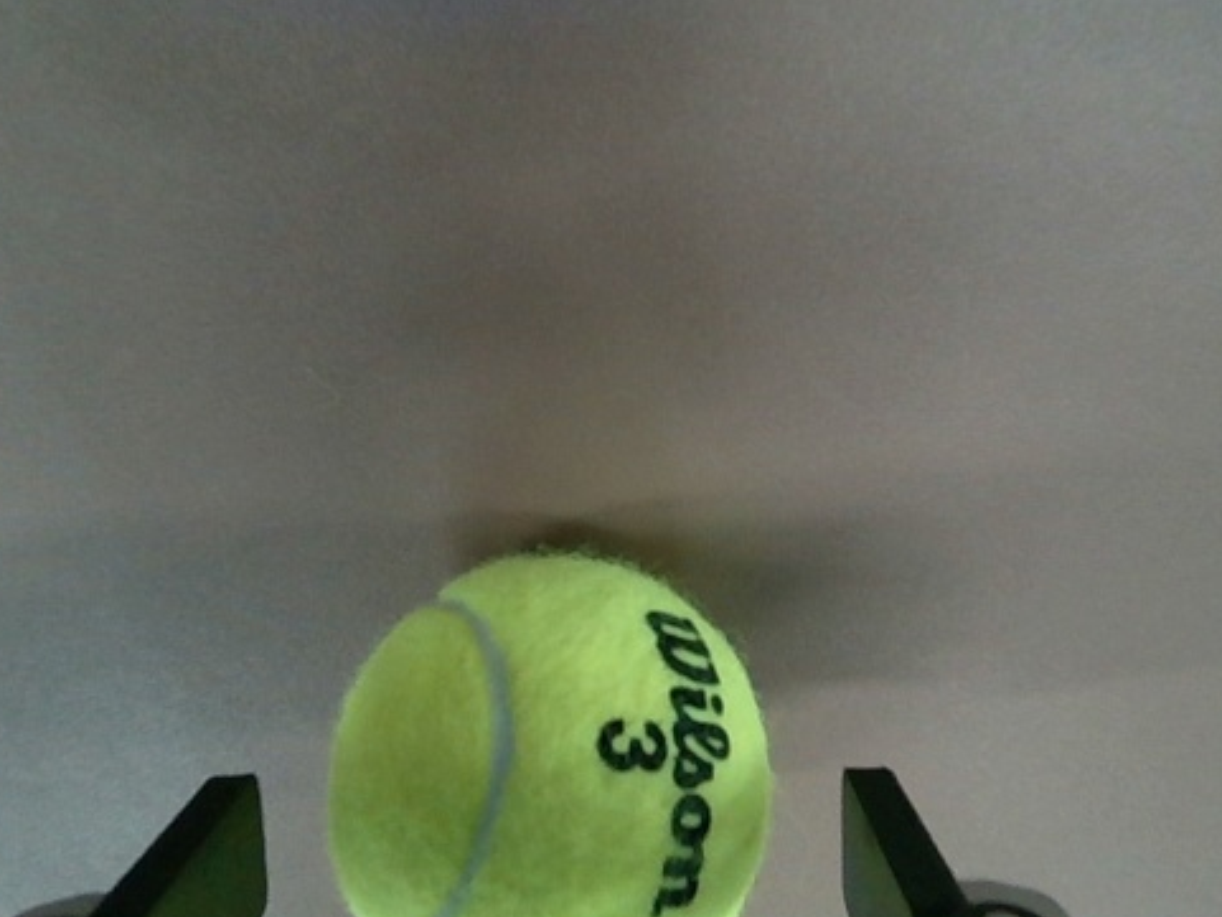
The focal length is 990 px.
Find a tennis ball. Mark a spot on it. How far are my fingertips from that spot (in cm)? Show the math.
Where the fingertips would meet: pixel (553, 788), depth ~ 16.4 cm
Tennis ball: pixel (552, 763), depth ~ 12.4 cm
Forward = object depth - fingertip depth = 12.4 - 16.4 = -4.0 cm
Right of the fingertips ~ 0.3 cm
Down from the fingertips ~ -1.8 cm
Distance = sqrt(forward**2 + right**2 + down**2) = sqrt((-4.0)**2 + 0.3**2 + (-1.8)**2) = 4.4 cm
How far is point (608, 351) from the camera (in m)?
0.150
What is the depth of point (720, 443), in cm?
15.8
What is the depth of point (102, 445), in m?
0.160
